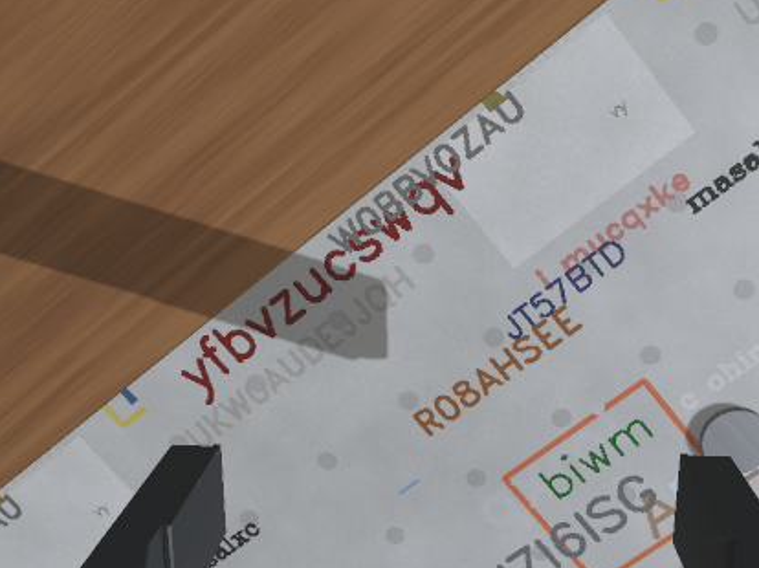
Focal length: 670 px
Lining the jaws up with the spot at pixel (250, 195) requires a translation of 2.1 inches left and 2.2 inches up.
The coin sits 7.1 inches from the camera.
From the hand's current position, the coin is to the right.
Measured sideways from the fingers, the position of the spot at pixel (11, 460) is 5.0 inches left.
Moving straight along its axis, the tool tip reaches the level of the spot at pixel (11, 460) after 1.6 inches.
